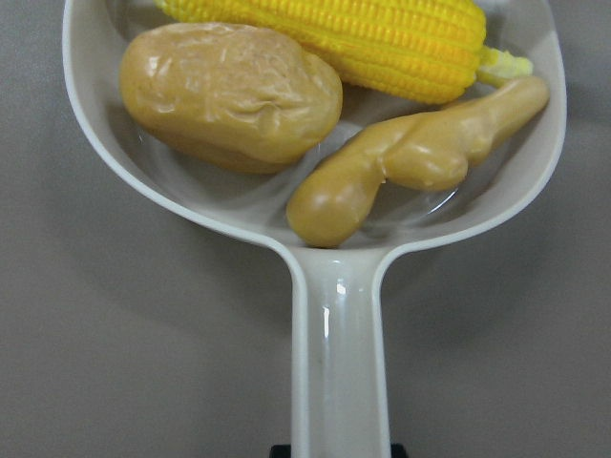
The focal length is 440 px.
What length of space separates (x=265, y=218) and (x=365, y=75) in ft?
0.267

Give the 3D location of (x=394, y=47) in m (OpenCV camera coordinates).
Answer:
(0.040, -0.083, 0.199)

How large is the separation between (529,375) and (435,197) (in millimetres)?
101

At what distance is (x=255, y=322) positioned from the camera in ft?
0.693

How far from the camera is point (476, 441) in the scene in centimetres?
21.6

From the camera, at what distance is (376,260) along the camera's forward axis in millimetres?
161

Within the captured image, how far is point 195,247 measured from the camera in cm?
21.4

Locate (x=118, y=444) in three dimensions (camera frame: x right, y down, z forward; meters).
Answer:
(-0.083, 0.094, 0.196)

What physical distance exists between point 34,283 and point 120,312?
0.041 metres

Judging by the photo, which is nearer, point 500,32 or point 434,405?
point 434,405

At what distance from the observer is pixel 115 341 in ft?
0.665

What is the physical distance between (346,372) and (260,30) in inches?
5.42

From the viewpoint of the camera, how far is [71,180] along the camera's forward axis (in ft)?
0.697

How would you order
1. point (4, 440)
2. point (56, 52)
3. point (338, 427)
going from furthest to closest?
point (56, 52)
point (4, 440)
point (338, 427)

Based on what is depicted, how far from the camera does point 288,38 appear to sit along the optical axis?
0.185 m

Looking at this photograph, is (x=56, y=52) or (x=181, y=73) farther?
(x=56, y=52)

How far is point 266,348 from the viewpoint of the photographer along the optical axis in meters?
0.210

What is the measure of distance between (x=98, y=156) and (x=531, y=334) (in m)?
0.234

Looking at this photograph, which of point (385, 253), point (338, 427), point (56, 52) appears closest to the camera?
point (338, 427)

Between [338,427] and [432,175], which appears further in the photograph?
[432,175]

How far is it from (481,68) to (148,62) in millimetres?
152

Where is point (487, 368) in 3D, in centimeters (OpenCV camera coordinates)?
(9.1, 6.9, 22.2)

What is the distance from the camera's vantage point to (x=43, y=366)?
197 millimetres
